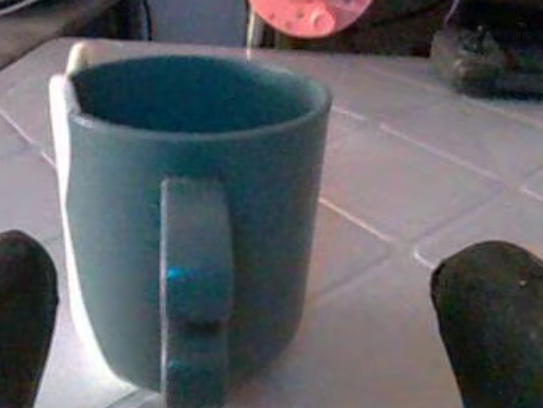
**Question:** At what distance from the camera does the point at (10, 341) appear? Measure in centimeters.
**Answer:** 7.7

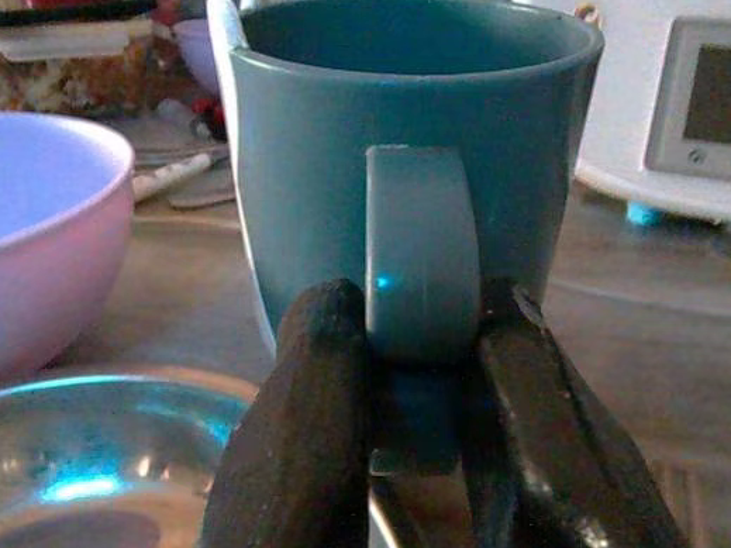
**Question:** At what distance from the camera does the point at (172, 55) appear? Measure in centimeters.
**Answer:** 52.6

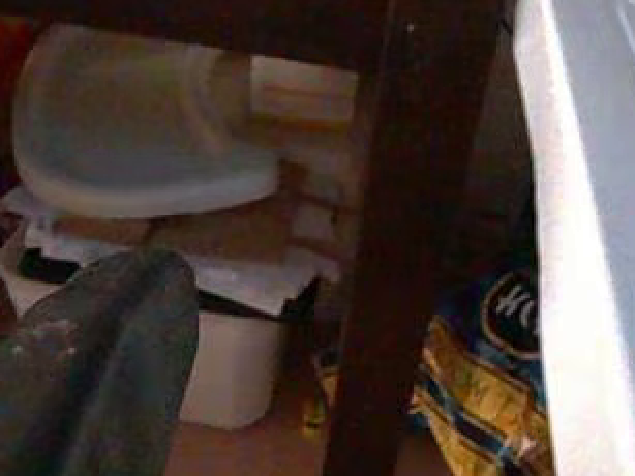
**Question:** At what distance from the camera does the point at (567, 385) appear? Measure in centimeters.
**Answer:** 19.2

